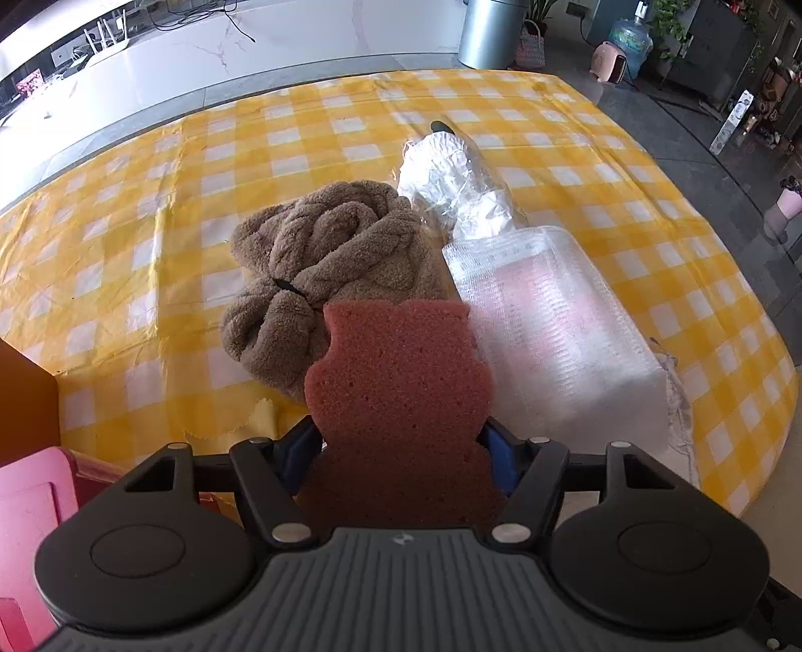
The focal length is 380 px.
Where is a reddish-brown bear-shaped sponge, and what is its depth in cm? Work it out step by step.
Location: (402, 396)
Edges: (312, 415), (488, 412)
Size in pixels = sqrt((488 - 312)**2 + (415 - 412)**2) = 176 px
Physical size ~ 6.5 cm
Depth = focal length * physical size / size in pixels = 380 * 6.5 / 176 = 14.0 cm
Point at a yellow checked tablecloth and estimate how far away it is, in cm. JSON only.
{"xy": [150, 236], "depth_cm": 23.6}
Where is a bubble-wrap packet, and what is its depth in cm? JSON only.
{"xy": [557, 331], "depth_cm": 16.1}
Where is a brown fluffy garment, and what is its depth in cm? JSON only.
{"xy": [331, 265], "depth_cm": 17.4}
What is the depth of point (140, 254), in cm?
23.0
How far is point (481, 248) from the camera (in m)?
0.171
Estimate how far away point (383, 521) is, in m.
0.111
